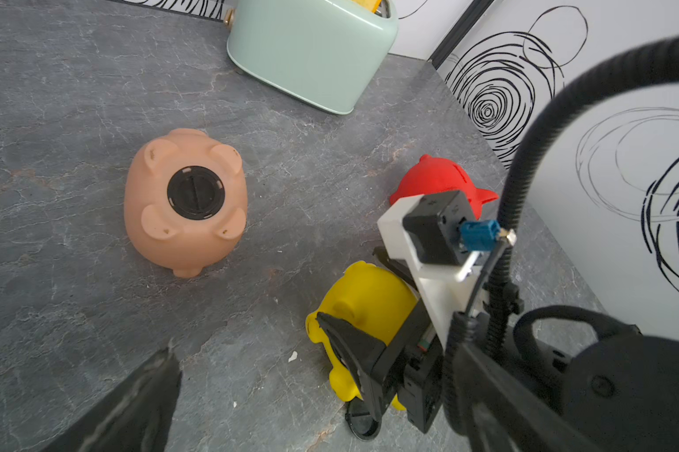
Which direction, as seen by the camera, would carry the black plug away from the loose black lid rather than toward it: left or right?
left
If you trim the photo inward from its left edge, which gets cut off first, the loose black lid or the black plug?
the black plug
